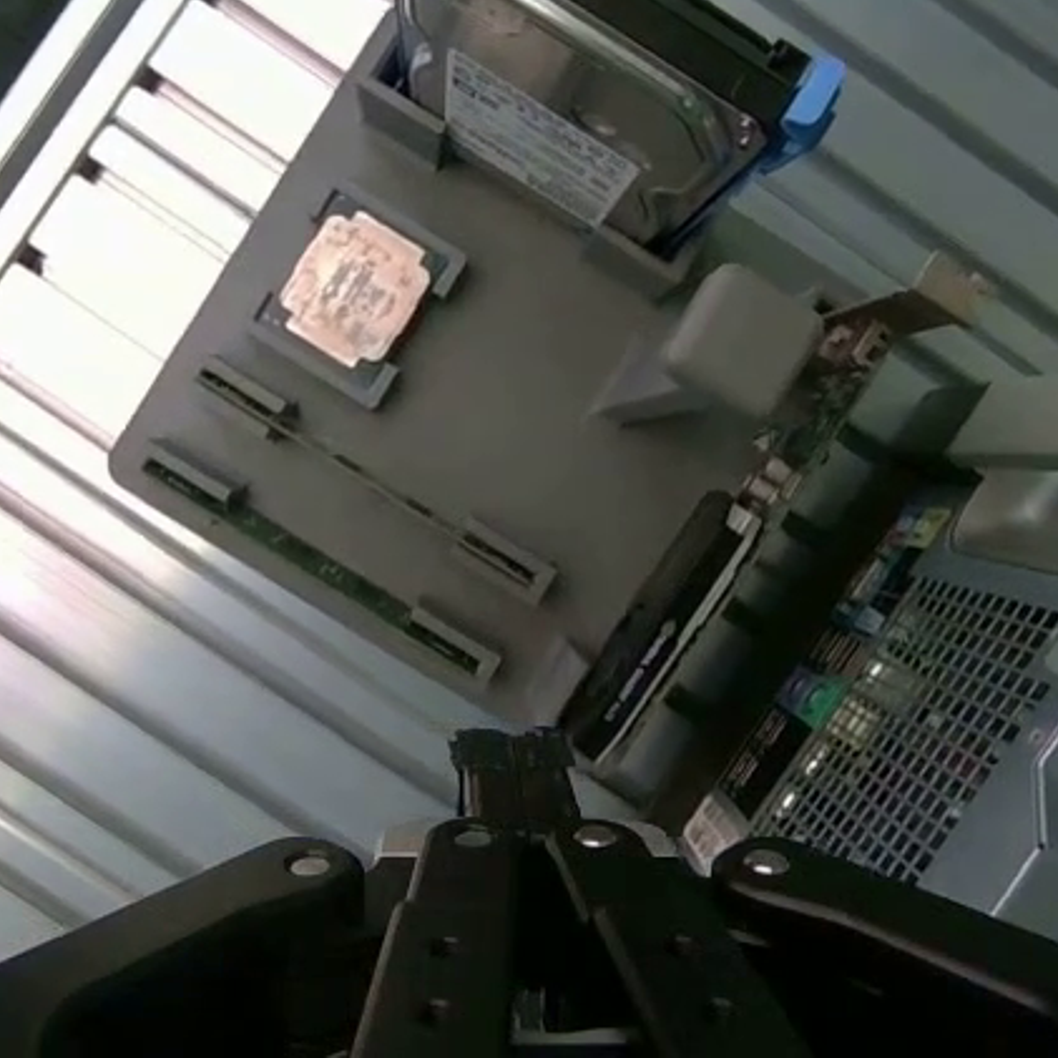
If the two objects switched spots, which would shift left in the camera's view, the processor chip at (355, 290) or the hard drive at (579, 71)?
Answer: the hard drive
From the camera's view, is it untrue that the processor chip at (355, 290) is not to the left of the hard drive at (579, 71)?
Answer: yes
